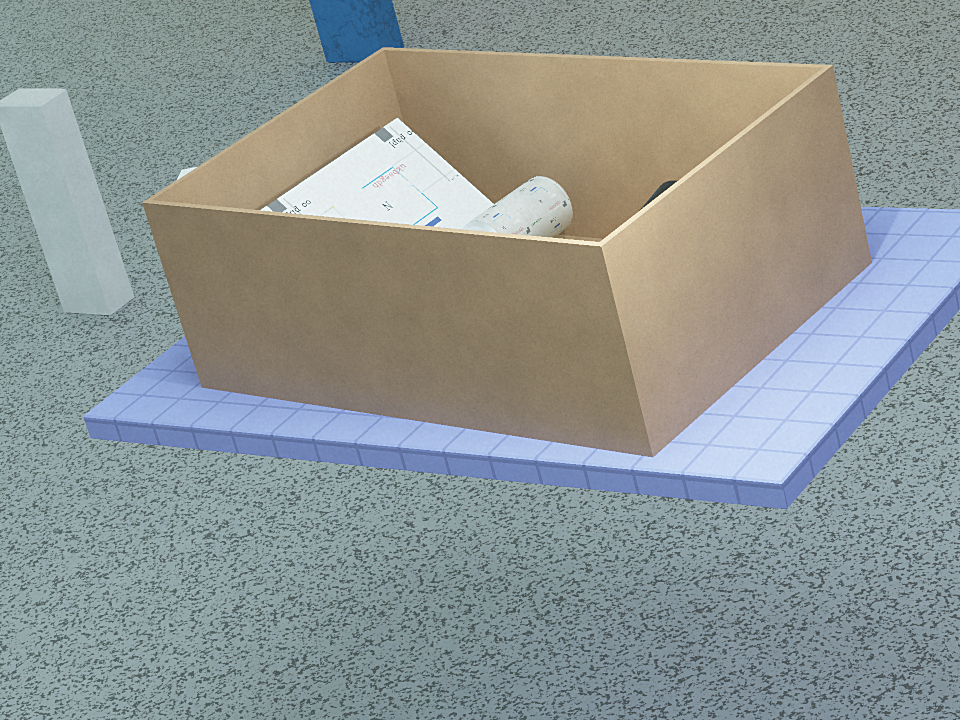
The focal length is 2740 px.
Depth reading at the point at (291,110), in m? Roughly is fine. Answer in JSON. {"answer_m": 3.0}
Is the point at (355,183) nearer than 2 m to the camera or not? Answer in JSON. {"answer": false}
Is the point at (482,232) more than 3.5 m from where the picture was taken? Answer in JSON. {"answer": false}
